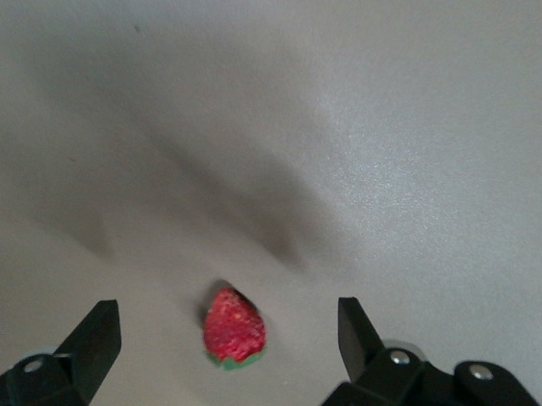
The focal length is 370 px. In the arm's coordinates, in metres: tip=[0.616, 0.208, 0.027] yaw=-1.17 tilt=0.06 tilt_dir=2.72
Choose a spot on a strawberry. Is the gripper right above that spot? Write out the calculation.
Strawberry: pixel (234, 326)
Where the gripper would land: (236, 281)
Error right in the picture ≈ 0.000 m
Error up in the picture ≈ -0.014 m
Picture right, in the arm's axes = (cos(yaw), sin(yaw)) = (cos(-1.17), sin(-1.17)) = (0.390, -0.921)
Picture up, in the arm's axes = (-sin(yaw), cos(yaw)) = (0.921, 0.390)
Move = error right × picture right + error up × picture up = 0.000 × (0.390, -0.921) + (-0.014) × (0.921, 0.390) = (-0.013, -0.005) m
Goal = tip + move = (0.616, 0.208) + (-0.013, -0.005) = (0.603, 0.203) m
Distance to move = √((-0.013)² + (-0.005)²) = 0.014 m
Lined up (within 0.02 m)? 0.014 < 0.02, so yes
